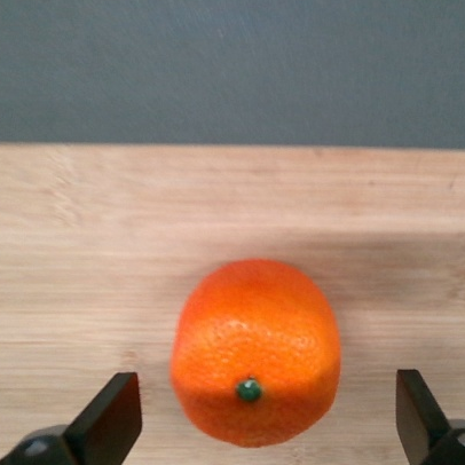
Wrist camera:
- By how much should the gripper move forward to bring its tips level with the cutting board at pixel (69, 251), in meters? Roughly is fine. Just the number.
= 0.04
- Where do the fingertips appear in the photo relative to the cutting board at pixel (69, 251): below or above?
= below
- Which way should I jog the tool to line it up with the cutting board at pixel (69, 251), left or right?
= left
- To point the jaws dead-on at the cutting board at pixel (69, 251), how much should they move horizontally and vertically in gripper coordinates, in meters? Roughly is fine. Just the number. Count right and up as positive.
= (-0.09, 0.05)
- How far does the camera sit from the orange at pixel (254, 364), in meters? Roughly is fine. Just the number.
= 0.15
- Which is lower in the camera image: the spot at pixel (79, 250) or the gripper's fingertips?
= the gripper's fingertips
